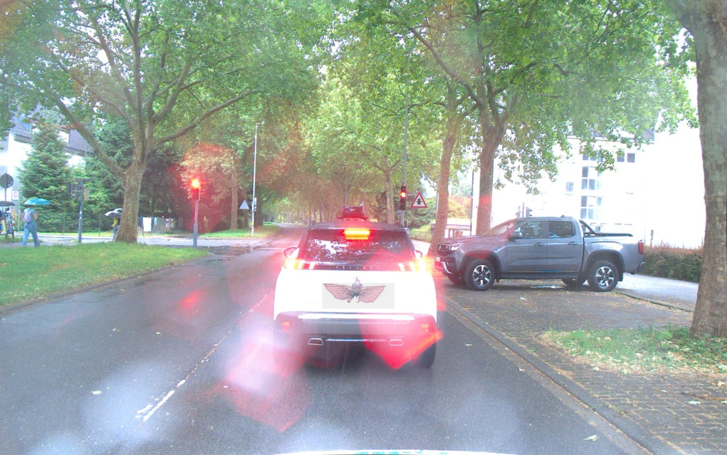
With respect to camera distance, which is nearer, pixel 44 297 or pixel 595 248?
pixel 44 297

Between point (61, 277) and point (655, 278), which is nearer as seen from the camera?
point (61, 277)

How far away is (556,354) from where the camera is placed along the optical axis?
24.1ft

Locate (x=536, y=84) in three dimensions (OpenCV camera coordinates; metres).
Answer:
(4.61, -3.66, 16.86)

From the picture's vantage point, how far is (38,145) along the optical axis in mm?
48652

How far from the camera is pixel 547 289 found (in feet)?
51.0

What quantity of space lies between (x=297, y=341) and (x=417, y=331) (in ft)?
3.98

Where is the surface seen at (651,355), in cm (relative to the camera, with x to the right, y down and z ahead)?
(322, 143, 698)

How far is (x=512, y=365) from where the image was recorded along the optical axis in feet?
19.9

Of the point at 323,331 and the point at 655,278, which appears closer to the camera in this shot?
the point at 323,331

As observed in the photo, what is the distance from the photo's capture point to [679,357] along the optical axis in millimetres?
6994

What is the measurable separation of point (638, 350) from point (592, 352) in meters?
0.54

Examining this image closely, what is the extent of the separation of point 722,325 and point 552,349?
2095 millimetres

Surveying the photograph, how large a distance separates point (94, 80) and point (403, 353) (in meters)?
28.6

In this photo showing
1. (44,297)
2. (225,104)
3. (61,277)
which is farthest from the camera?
(225,104)

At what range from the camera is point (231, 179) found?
201 feet

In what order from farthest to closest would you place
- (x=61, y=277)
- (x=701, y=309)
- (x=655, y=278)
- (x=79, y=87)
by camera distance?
(x=79, y=87) → (x=655, y=278) → (x=61, y=277) → (x=701, y=309)

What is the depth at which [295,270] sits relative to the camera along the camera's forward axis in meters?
6.24

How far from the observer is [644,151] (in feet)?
66.3

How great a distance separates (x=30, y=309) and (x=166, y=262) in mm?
9341

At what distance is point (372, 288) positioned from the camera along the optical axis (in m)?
6.20

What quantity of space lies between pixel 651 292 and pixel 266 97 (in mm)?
21390

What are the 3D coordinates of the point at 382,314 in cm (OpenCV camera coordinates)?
(13, 87, 615)
